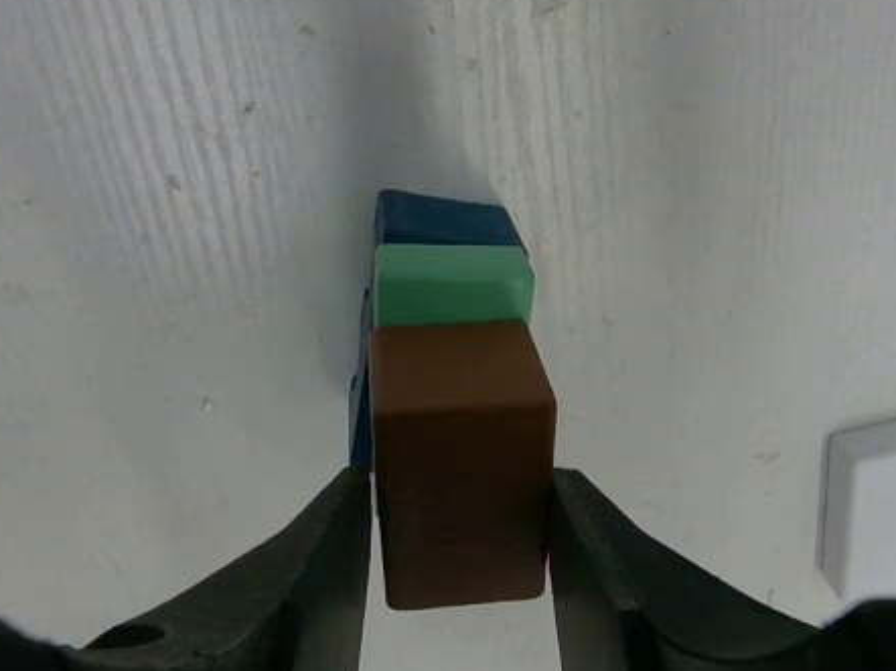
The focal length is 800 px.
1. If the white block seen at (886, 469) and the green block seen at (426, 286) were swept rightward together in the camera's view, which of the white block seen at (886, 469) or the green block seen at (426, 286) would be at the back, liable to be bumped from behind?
The green block
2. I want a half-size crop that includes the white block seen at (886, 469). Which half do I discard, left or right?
Left
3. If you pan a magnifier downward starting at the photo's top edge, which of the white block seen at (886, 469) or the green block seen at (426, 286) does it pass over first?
The green block
